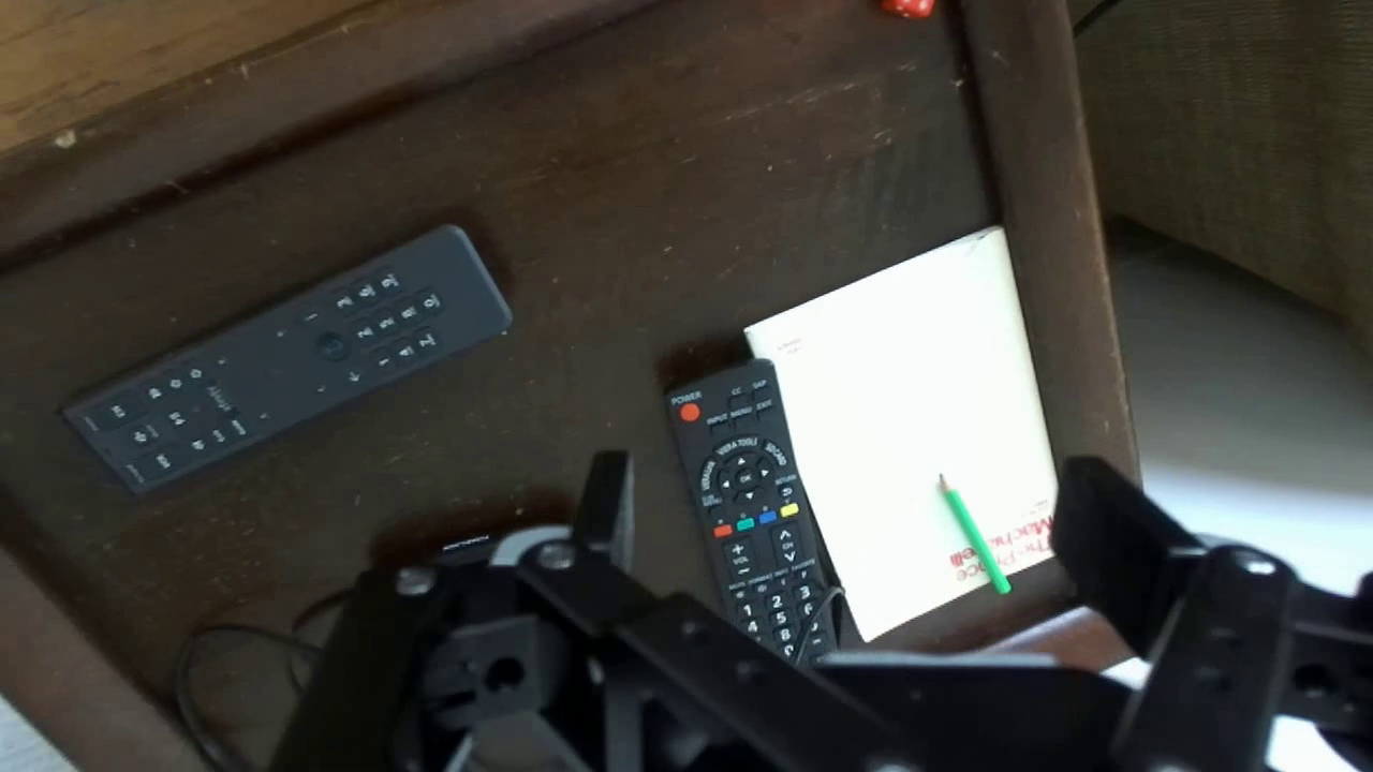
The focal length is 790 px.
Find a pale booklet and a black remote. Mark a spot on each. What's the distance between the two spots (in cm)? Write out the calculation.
Pale booklet: pixel (889, 407), depth ≈ 38.5 cm
Black remote: pixel (747, 483), depth ≈ 36.9 cm
Difference across the image ≈ 7.9 cm
Depth difference = 38.5 − 36.9 = 1.6 cm
Total distance = √(difference across the image² + depth difference²) = √(7.9² + 1.6²) = 8.1 cm
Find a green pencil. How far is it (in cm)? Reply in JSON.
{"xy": [974, 535], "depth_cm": 40.7}
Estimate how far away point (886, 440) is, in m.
0.39
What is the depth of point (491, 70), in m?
0.31
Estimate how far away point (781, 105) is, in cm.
32.9
